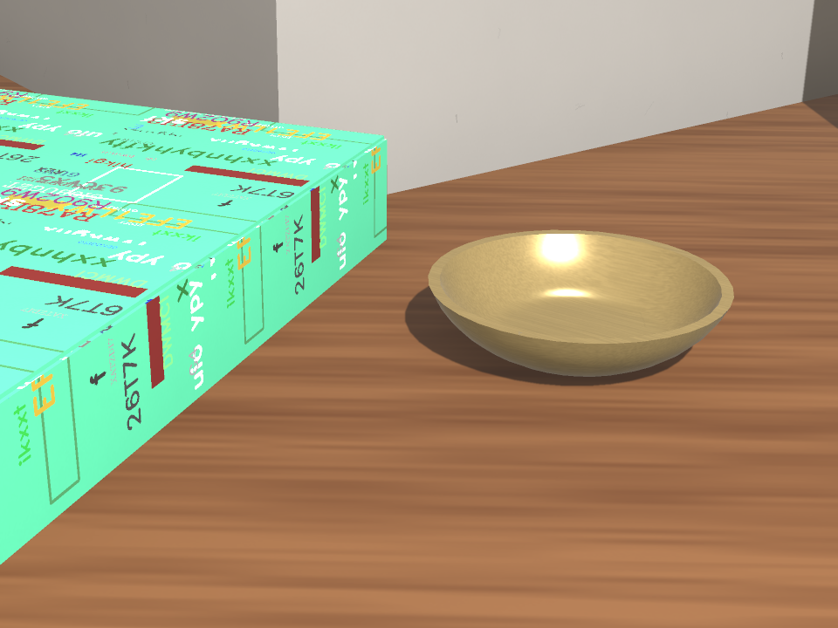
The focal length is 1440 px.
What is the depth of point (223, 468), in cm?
31.4
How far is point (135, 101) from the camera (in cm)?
53.3
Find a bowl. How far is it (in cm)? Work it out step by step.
Location: (580, 299)
Edge pixels: (438, 303), (731, 303)
Size in pixels = 731 - 438 = 293 px
Actual size ≈ 7.3 cm
Depth = focal length * actual size / size in pixels = 1440 * 7.3 / 293 = 35.9 cm
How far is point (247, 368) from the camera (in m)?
0.36
